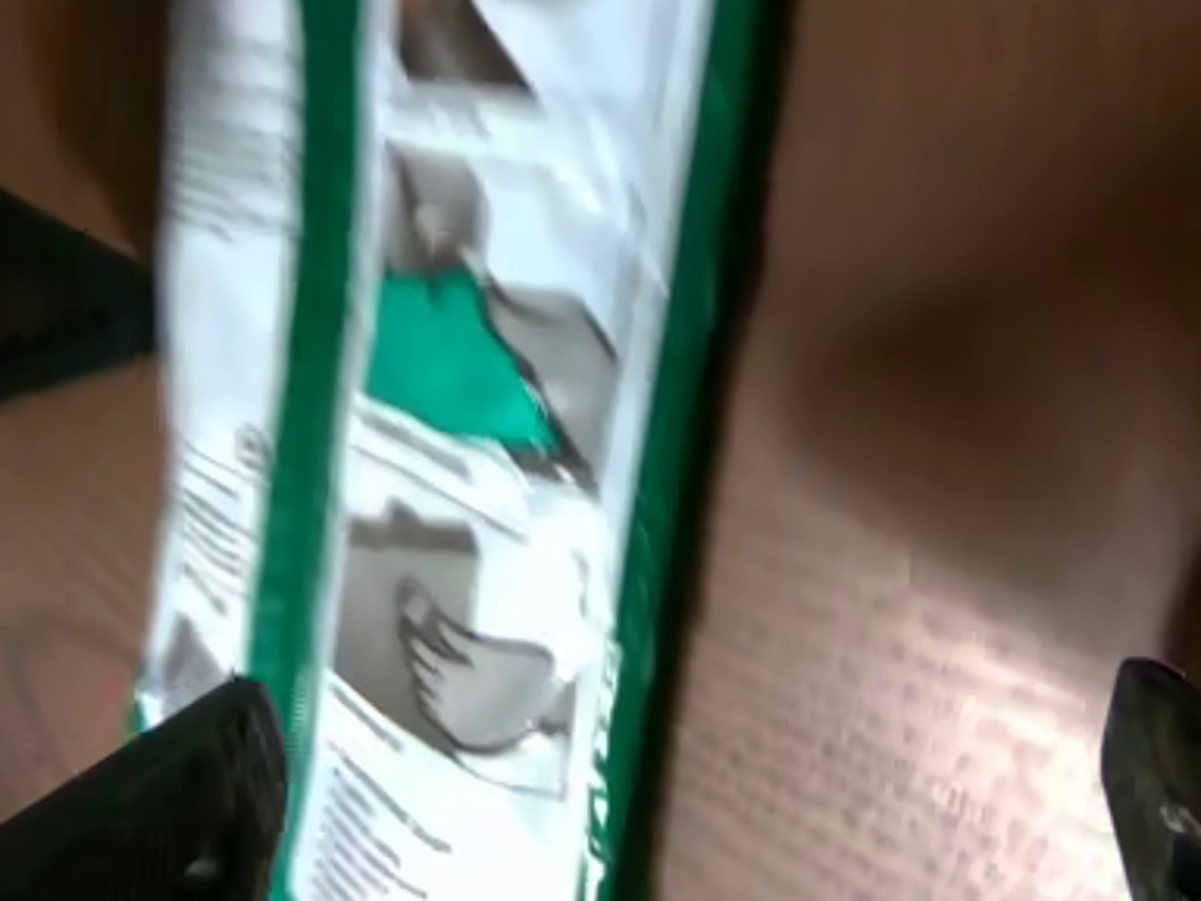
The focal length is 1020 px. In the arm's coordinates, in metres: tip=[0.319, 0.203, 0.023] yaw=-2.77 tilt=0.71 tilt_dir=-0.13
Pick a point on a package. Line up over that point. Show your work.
Package: pixel (467, 301)
Going straight down, the gripper lands at: (860, 648)
Offset right in the picture ≈ -0.053 m
Offset up in the picture ≈ 0.042 m
Picture right, in the arm's axes = (cos(yaw), sin(yaw)) = (cos(-2.77), sin(-2.77)) = (-0.932, -0.363)
Picture up, in the arm's axes = (-sin(yaw), cos(yaw)) = (0.363, -0.932)
Move = offset right * picture right + offset up * picture up = -0.053 * (-0.932, -0.363) + 0.042 * (0.363, -0.932) = (0.065, -0.020) m
Target = tip + move = (0.319, 0.203) + (0.065, -0.020) = (0.384, 0.183) m
Distance to move = sqrt(0.065^2 + (-0.020)^2) = 0.068 m
Lined up before moving (within 0.02 m)? 0.068 >= 0.02, so no
